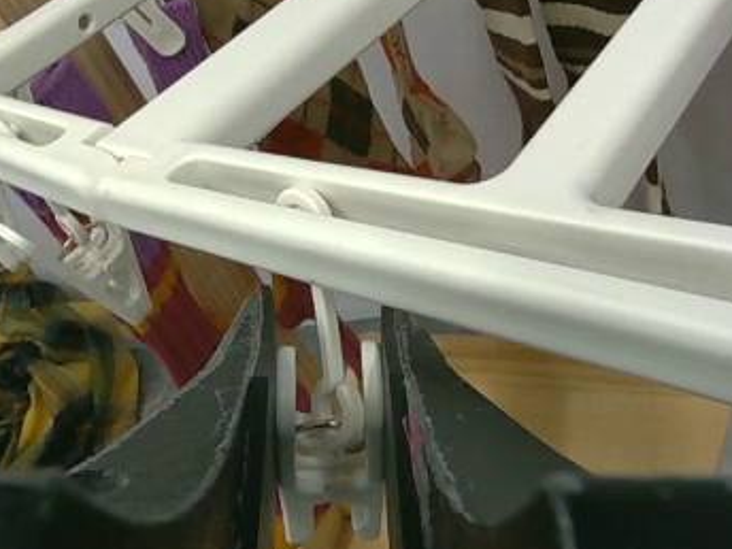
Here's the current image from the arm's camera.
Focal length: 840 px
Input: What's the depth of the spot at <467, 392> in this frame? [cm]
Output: 10.3 cm
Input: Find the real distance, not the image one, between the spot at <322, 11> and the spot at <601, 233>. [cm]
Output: 10.6 cm
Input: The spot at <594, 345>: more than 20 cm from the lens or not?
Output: no
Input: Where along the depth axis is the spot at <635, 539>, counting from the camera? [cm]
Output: 3.8 cm
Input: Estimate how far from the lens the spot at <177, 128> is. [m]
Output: 0.163 m
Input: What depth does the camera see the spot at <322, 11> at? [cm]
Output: 19.0 cm
